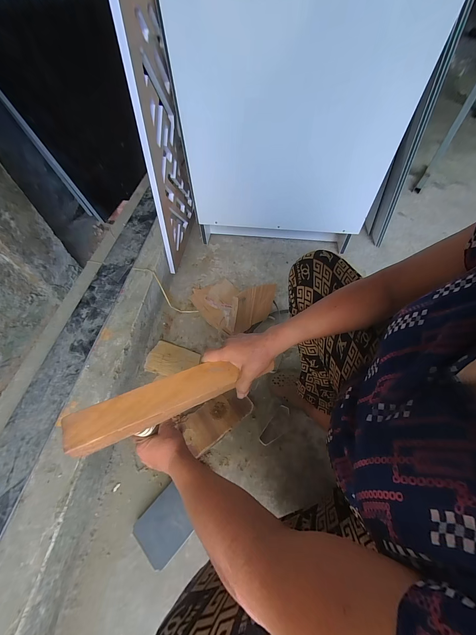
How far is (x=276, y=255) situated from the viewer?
1.00 meters

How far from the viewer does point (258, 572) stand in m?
0.18

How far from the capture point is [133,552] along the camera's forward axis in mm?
489

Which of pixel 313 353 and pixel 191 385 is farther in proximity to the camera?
pixel 313 353

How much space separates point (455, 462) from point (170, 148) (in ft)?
2.93

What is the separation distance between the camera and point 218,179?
2.709ft

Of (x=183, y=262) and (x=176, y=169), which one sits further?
(x=183, y=262)

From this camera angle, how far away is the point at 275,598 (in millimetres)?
163

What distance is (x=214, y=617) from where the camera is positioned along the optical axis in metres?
0.21

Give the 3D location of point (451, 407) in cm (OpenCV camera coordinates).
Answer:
(15.0, 6.3, 15.9)

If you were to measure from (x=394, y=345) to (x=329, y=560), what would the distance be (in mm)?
190

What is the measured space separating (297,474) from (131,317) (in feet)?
1.90

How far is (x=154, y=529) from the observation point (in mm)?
485

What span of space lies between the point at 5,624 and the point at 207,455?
14.35 inches

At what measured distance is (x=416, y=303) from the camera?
0.803 feet

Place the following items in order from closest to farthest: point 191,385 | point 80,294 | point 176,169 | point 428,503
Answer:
point 428,503 < point 191,385 < point 80,294 < point 176,169

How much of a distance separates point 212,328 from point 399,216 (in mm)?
1072

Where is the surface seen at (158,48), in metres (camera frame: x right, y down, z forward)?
(-0.173, -0.599, 0.558)

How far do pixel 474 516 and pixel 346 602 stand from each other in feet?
0.28

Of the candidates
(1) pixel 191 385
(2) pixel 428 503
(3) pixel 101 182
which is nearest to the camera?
(2) pixel 428 503

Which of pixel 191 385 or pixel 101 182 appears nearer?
pixel 191 385

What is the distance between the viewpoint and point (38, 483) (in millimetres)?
455

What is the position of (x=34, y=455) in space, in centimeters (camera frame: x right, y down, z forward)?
(-39.3, 26.8, 47.7)
